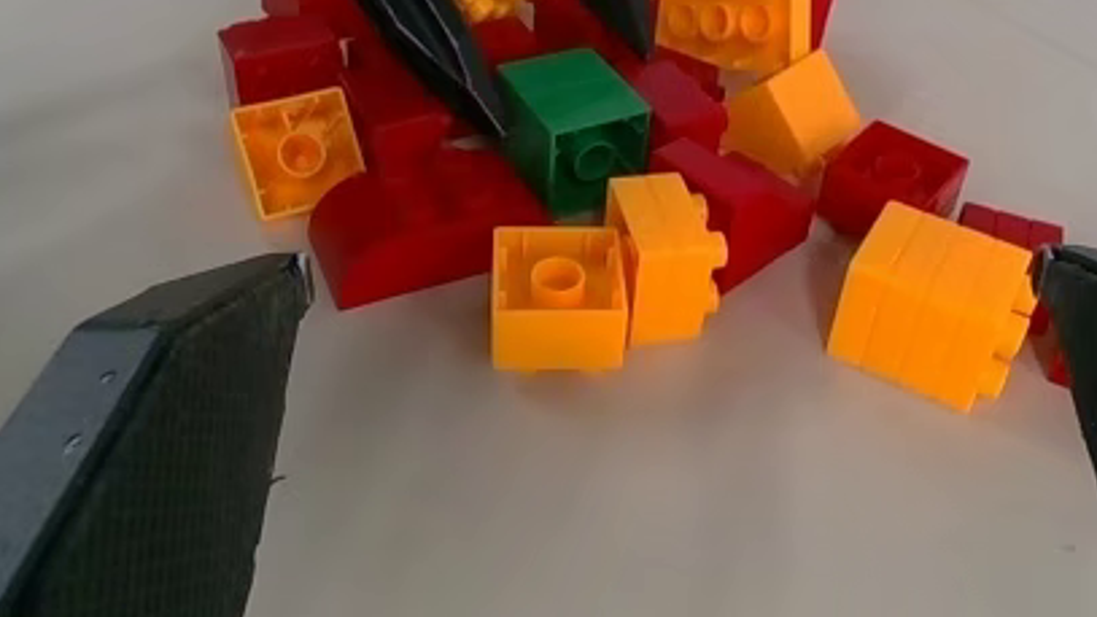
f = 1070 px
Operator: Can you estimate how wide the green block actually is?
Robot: about 38mm
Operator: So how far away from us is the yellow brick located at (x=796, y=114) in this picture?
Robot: about 309mm
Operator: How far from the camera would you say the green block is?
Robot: about 280mm
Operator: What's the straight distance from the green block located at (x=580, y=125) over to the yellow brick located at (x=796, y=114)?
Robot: about 67mm
